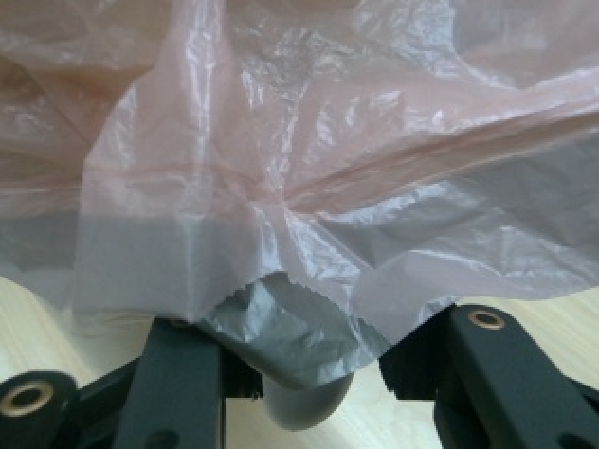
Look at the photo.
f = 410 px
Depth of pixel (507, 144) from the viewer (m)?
0.076 metres.
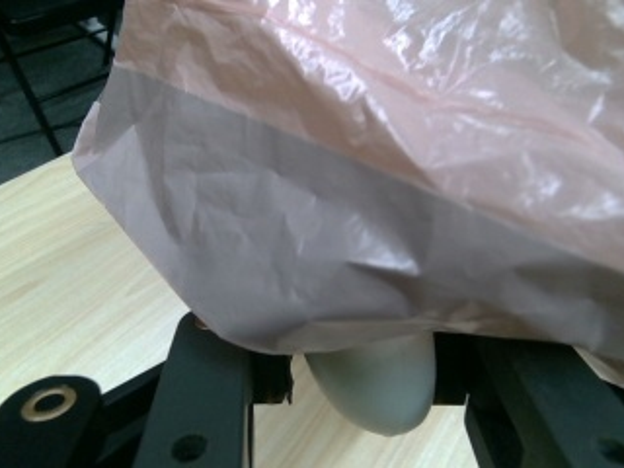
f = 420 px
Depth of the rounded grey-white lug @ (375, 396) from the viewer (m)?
0.076 metres.
